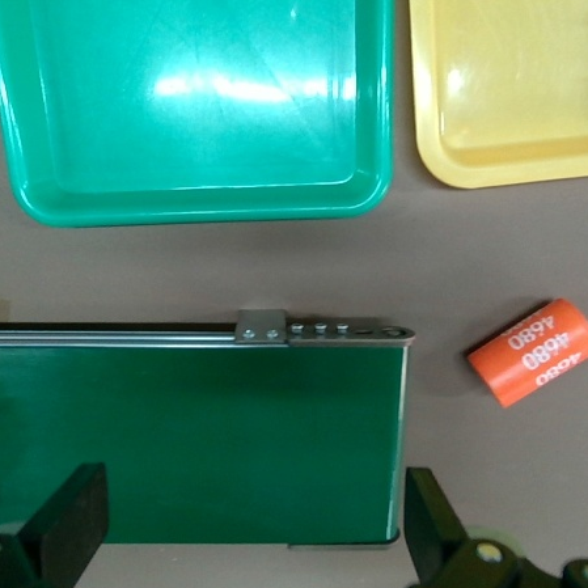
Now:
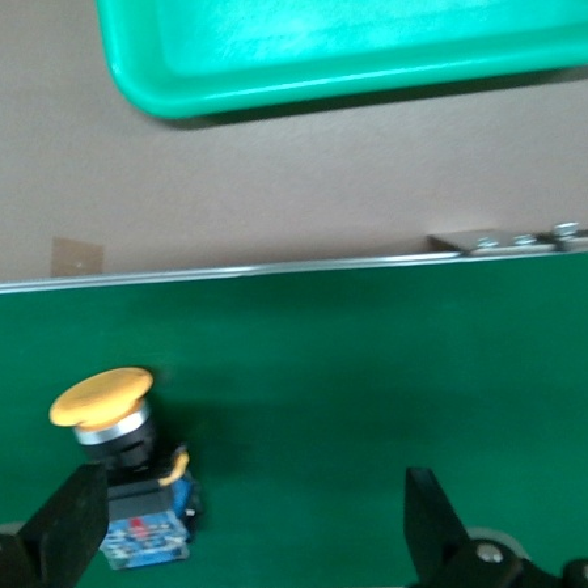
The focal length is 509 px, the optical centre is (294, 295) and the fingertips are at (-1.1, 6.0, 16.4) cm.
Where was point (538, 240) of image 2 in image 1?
[283, 333]
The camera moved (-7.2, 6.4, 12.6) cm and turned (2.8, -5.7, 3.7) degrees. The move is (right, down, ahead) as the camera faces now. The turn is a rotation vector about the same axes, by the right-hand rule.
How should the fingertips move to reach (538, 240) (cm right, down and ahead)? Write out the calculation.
Match in image 1: (283, 333)
Lens distortion: small
Without the rotation = (283, 333) rotated by (-2.8, 5.7, -3.7) degrees = (337, 357)
Shift in x = 337 - 538 = -201 px
Pixels from centre = 337 - 294 = 43 px
Depth = (focal length · move right - pixels from centre · move ahead) / shift = (509 · (-7.2) - 43 · 12.6) / (-201) = (-3664.8 - 541.8) / (-201) = -4206.6 / (-201) = 20.9 cm
Right of the camera = (x - centre x) · depth / focal length = (538 - 294) · 20.9 / 509 = 10.0 cm
Down from the camera = (y - centre y) · depth / focal length = (240 - 295) · 20.9 / 509 = -2.3 cm
From the fingertips = (right, down, depth) - fingertips = (10.0, -2.3, 20.9) - (-1.1, 6.0, 16.4) = (11.1, -8.3, 4.5) cm
Between the fingers? no
